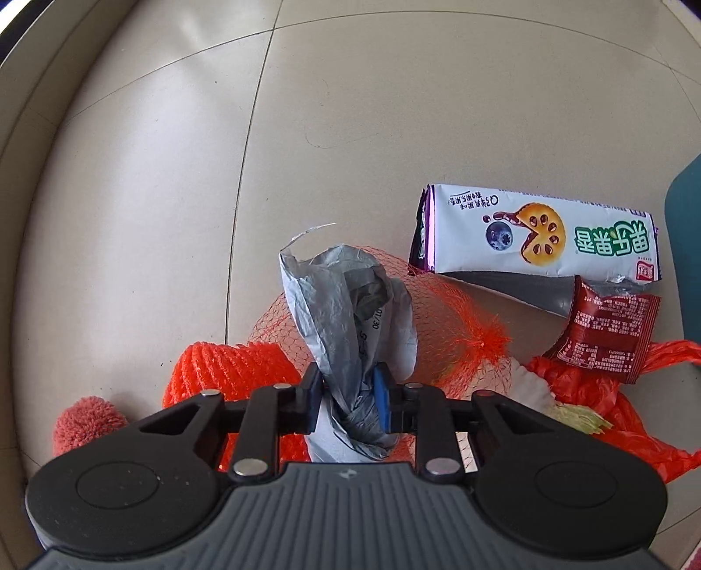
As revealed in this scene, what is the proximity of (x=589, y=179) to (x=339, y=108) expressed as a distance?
0.763 ft

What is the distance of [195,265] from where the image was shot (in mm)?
262

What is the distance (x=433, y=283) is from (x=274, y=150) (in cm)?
17.9

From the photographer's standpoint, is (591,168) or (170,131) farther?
(170,131)

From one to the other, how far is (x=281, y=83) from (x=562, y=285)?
0.309 m

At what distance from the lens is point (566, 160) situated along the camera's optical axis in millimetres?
222

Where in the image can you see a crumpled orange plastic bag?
(614, 421)

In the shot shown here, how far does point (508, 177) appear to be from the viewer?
229 mm

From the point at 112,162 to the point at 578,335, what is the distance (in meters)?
0.501

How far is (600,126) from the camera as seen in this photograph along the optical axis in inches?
8.66

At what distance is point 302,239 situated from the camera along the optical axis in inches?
9.78

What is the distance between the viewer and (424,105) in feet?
0.821

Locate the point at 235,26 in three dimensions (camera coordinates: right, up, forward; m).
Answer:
(-0.157, 0.362, 0.318)

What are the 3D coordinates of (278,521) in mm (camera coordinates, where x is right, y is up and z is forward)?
(-12, -39, 44)

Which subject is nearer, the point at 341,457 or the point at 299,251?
the point at 341,457

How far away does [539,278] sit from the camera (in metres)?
0.171

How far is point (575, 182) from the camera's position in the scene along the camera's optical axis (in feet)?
0.715
